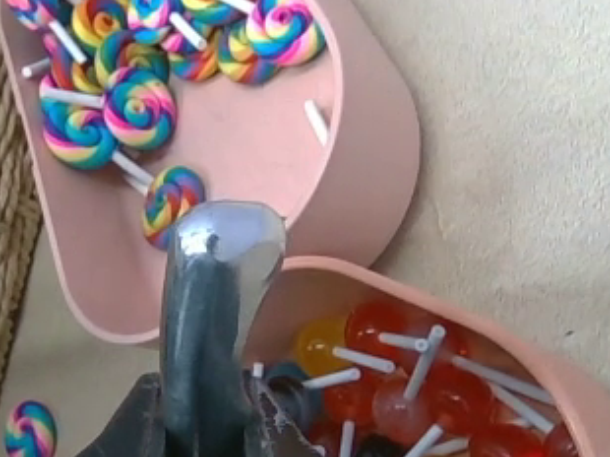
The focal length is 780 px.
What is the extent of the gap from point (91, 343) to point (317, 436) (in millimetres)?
112

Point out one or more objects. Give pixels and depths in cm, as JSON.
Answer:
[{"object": "metal scoop", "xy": [203, 306], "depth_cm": 9.8}]

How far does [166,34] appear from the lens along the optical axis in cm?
24.8

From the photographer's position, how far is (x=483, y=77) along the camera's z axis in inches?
7.86

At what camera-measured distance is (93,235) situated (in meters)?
0.240

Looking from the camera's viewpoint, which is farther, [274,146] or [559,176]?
[274,146]

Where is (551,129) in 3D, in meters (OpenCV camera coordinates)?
(0.055, -0.022, 0.185)

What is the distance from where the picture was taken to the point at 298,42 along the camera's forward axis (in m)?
0.220

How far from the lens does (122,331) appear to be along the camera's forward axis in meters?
0.219

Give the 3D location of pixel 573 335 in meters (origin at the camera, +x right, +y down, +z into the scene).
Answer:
(0.056, 0.023, 0.169)

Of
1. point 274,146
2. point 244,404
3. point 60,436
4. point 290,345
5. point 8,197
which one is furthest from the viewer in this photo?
point 8,197

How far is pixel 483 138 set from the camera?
0.195m

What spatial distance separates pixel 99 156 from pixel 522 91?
12.9 cm

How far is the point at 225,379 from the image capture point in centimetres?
10.7

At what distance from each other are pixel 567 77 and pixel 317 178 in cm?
6.6

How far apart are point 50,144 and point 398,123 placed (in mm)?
120

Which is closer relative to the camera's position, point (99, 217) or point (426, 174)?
point (426, 174)

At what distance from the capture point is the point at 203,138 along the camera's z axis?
0.810ft
